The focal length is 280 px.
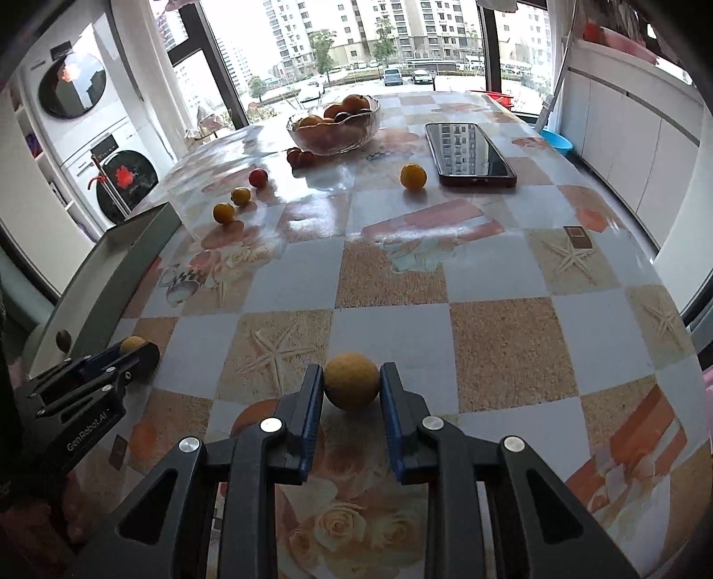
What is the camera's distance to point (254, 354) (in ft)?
0.507

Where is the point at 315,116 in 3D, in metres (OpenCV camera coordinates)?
(-0.041, -0.227, 0.274)

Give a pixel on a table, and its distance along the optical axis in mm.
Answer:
[392,285], 163 mm

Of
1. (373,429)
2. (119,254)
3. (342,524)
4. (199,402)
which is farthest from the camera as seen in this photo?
(119,254)

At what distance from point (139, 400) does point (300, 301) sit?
14.6 centimetres

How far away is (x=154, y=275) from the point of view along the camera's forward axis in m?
0.243

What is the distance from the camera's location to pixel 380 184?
0.779 ft

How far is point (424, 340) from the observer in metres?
0.138

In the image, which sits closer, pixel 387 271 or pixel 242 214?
pixel 387 271

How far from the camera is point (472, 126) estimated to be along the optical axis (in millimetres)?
276

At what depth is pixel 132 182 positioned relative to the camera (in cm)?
111.5

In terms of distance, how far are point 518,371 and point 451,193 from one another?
158 mm

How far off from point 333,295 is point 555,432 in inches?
5.78

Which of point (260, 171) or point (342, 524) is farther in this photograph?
point (260, 171)

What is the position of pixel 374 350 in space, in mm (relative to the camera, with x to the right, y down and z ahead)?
(13, 24, 141)

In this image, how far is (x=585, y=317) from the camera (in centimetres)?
11.7

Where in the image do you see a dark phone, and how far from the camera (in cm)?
[468,149], 23.8 cm

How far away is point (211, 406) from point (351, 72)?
338.4cm

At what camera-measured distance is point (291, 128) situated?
11.61 inches
